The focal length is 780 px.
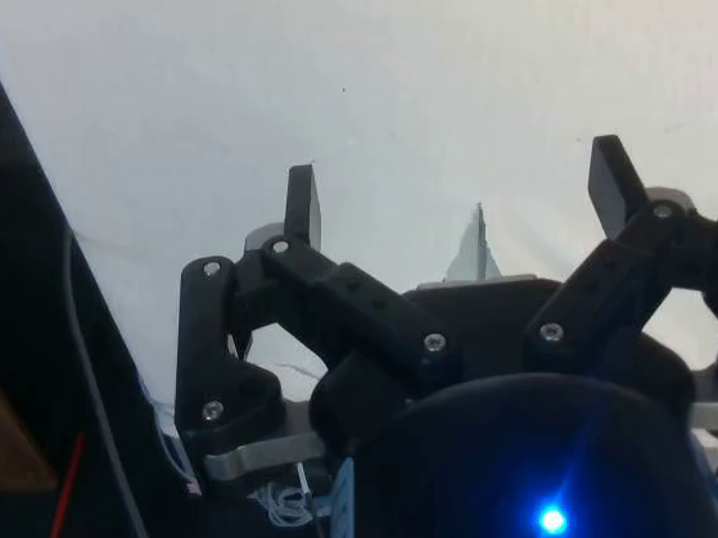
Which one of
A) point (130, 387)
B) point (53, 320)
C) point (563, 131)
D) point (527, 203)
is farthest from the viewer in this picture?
point (53, 320)

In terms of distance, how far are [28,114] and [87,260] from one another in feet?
0.54

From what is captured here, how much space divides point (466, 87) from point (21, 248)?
1.19 meters

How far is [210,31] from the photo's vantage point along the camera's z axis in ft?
1.90

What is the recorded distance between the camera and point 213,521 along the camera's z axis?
110.7 cm

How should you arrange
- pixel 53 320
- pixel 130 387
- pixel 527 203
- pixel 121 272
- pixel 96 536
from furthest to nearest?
pixel 53 320
pixel 130 387
pixel 96 536
pixel 121 272
pixel 527 203

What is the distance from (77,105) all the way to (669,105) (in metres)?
0.47

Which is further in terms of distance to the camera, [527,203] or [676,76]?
[527,203]

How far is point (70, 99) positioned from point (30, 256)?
991 millimetres

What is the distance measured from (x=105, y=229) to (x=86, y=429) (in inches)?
23.07

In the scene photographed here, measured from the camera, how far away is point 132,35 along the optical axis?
22.94 inches

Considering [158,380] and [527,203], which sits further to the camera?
[158,380]

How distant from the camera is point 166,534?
110.4 centimetres

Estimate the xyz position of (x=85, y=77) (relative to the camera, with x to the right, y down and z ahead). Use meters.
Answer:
(-0.212, -0.148, 0.610)

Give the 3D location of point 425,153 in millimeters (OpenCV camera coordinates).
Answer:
(56, -97, 654)

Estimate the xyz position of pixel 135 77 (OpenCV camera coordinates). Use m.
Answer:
(-0.173, -0.148, 0.608)

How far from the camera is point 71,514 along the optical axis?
1134mm

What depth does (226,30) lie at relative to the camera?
57.8 cm

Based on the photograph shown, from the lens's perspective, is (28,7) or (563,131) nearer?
(28,7)

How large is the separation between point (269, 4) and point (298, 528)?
76.4 centimetres

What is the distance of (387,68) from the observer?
1.961ft

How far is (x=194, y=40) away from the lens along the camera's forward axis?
584mm

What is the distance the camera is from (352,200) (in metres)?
0.69
